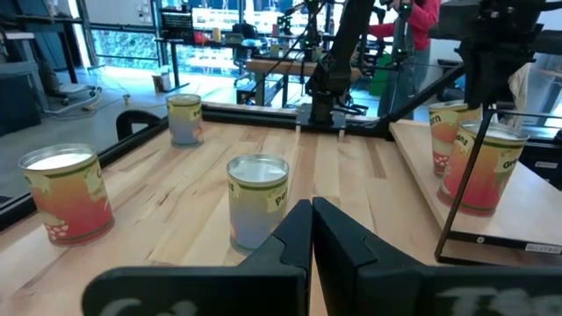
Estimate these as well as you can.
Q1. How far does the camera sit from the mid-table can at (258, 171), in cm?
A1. 30 cm

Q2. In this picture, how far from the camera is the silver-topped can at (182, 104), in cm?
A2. 54 cm

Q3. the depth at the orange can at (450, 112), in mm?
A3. 382 mm

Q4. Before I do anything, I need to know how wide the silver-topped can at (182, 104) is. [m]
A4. 0.06 m

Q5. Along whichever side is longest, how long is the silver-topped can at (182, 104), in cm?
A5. 10 cm

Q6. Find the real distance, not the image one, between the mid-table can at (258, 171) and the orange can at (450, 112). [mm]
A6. 274 mm

